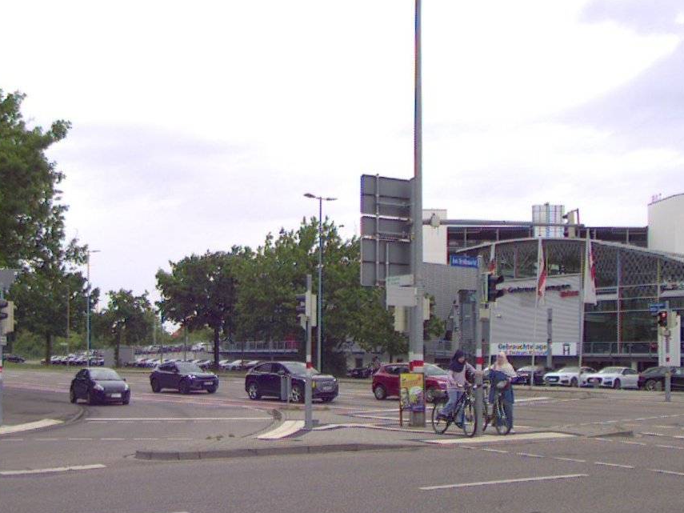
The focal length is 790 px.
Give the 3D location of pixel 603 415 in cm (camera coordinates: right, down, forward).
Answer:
(648, 392, 2109)

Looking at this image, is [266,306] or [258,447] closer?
[258,447]

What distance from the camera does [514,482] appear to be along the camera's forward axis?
9.45 meters

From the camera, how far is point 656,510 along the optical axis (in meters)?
8.02

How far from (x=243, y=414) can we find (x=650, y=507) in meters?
14.5

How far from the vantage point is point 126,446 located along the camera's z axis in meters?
11.9

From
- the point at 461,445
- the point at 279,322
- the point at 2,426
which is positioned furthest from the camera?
the point at 279,322

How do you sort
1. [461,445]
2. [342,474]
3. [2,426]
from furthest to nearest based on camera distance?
[2,426] → [461,445] → [342,474]

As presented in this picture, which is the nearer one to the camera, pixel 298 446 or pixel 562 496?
pixel 562 496

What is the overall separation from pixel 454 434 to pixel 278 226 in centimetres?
5316

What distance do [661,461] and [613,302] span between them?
57.0 m

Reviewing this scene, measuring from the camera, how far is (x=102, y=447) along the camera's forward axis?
11546 millimetres

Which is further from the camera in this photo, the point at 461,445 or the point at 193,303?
the point at 193,303

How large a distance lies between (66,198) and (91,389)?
9.40m

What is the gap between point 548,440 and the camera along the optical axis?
14.7 metres

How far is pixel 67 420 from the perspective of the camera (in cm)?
1875

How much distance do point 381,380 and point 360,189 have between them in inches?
505

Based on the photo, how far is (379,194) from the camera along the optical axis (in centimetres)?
2188

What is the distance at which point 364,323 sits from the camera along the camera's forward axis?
187 ft

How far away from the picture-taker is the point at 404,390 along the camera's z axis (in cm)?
1959

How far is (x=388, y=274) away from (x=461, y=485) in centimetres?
1171

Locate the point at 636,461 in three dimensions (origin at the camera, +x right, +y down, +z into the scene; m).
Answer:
(4.12, 2.83, 11.93)

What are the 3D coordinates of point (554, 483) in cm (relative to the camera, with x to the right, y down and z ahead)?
(239, 252, 941)
